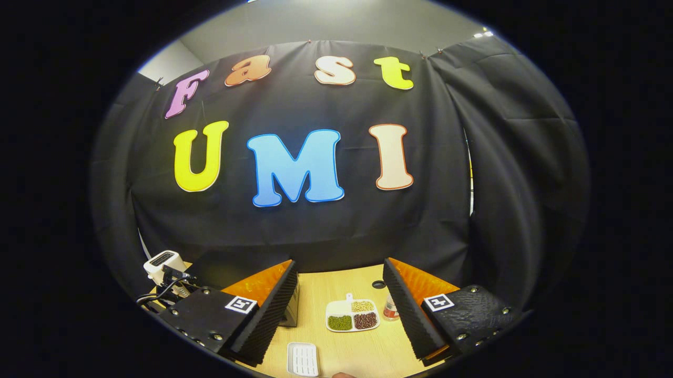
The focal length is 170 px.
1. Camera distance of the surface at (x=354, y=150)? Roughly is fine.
60 centimetres
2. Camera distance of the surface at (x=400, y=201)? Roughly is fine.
64 centimetres
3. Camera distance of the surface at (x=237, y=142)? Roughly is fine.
52 centimetres
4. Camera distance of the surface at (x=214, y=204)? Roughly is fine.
53 centimetres
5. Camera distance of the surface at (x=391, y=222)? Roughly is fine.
64 centimetres
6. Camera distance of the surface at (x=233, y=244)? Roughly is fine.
55 centimetres
